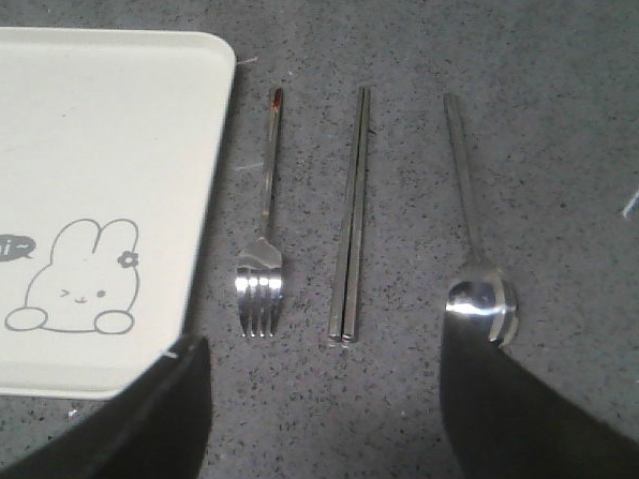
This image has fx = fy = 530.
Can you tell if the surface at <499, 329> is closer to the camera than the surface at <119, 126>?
yes
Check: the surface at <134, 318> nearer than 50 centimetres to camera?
yes
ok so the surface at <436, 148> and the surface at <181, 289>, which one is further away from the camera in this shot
the surface at <436, 148>
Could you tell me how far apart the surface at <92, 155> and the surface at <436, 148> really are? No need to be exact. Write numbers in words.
twenty-two centimetres
